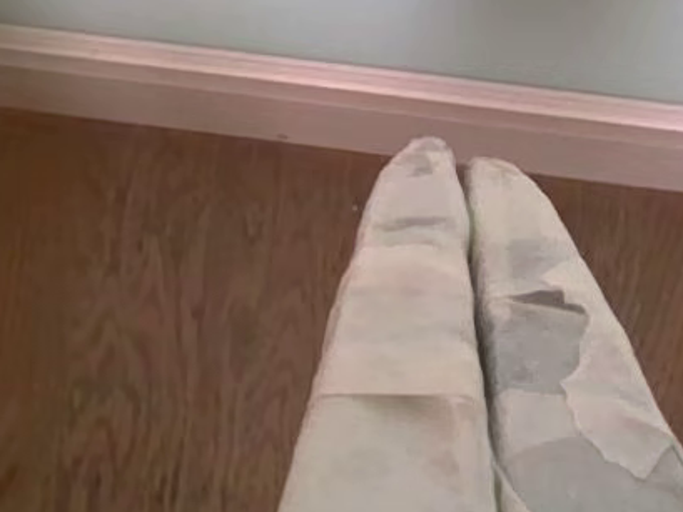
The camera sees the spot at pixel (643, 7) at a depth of 63.7 centimetres.
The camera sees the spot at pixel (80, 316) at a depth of 74.8 centimetres.
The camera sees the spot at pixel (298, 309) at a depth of 75.4 centimetres.
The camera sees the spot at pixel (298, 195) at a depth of 79.2 centimetres.
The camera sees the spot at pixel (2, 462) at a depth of 70.5 centimetres.
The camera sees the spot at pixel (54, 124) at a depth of 80.9 centimetres.
